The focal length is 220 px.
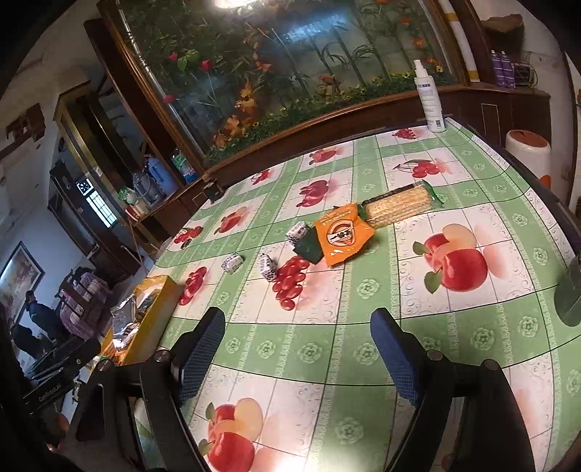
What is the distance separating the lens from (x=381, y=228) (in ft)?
0.87

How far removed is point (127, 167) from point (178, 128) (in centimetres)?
102.7

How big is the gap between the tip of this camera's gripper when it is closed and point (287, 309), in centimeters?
11.3

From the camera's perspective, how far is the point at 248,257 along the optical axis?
352mm

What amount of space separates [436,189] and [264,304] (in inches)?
11.01

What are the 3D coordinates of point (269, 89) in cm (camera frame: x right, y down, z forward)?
(-15.6, -91.7, 103.0)

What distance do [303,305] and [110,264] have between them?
4.37 metres

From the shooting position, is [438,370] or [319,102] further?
[319,102]

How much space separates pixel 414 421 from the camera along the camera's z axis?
4.1 cm

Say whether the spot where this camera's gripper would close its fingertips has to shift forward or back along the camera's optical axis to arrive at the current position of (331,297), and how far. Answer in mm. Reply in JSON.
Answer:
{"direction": "forward", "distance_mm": 96}

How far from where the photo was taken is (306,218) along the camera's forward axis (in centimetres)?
35.6

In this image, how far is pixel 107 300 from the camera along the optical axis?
2.65 m

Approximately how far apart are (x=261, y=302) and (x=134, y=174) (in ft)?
6.25

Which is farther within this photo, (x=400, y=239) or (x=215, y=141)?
(x=215, y=141)

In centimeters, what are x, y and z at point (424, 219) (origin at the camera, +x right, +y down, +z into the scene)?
(15.4, -3.7, 23.7)

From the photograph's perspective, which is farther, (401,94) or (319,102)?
(319,102)

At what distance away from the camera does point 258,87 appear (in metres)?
1.02

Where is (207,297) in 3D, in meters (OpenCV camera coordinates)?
(-0.139, 0.075, 0.325)

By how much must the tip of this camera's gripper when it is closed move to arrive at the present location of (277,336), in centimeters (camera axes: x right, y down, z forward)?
(-2.0, 5.2, 8.9)

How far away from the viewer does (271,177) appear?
0.59m

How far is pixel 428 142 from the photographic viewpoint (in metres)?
0.37

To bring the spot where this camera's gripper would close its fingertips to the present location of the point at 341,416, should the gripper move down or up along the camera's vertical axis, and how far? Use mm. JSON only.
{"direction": "down", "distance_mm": 92}

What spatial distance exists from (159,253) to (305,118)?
180.7cm

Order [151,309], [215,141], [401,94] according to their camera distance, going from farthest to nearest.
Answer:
[215,141]
[401,94]
[151,309]

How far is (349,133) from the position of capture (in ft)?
3.52

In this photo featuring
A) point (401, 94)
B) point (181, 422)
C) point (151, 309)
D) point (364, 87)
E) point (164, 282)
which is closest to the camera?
point (181, 422)

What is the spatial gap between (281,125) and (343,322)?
1.27 meters
